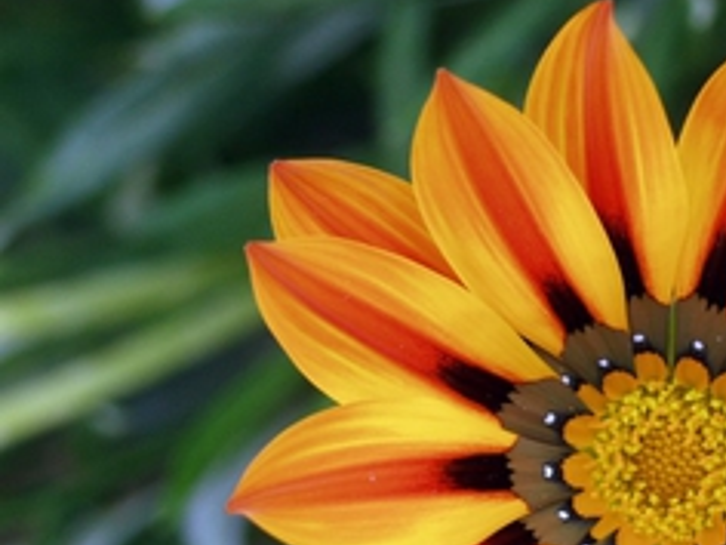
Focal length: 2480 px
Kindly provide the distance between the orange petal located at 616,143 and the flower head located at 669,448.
about 3.4 centimeters
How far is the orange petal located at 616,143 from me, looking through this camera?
about 20.6 centimeters
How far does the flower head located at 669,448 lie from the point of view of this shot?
about 22.9 centimeters
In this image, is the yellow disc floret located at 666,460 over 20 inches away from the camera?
nope
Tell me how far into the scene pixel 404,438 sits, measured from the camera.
about 21.1 centimeters
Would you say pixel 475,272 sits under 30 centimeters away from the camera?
yep
